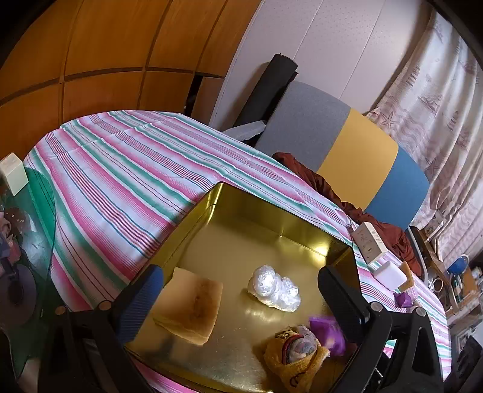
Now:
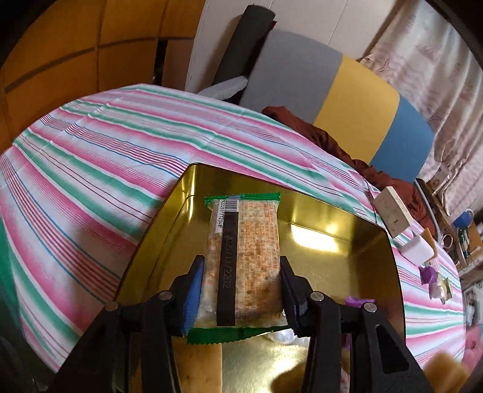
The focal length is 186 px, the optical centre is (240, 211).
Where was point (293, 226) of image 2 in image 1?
[280, 237]
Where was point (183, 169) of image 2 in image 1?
[210, 187]
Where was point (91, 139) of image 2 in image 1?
[138, 148]
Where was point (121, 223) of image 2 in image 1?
[163, 210]
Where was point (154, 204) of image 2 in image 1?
[188, 204]
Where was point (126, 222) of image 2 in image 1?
[167, 210]
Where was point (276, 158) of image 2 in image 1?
[276, 192]
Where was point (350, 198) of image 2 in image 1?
[330, 227]
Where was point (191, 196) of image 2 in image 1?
[213, 204]
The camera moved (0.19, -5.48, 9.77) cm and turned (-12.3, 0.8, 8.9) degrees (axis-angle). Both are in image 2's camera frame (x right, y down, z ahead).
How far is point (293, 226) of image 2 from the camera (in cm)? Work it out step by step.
Same point in image 1: (280, 237)
Lens distortion: small
With the camera's turn undone = (280, 237) rotated by (12.3, -0.8, -8.9) degrees = (278, 191)
Disparity in y = 191 - 226 = -35 px
Pixels from centre = 191 - 211 = -20 px
Depth = (focal length * move down - pixels from centre * move ahead) / disparity = (186 * (-5.48) - (-20) * 9.77) / (-35) = (-1019.28 - (-195.4)) / (-35) = -823.88 / (-35) = 23.5 cm
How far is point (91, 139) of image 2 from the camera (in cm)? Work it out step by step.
Same point in image 1: (138, 148)
Lens distortion: too large to triangulate
Depth by eye: about 24.0 cm
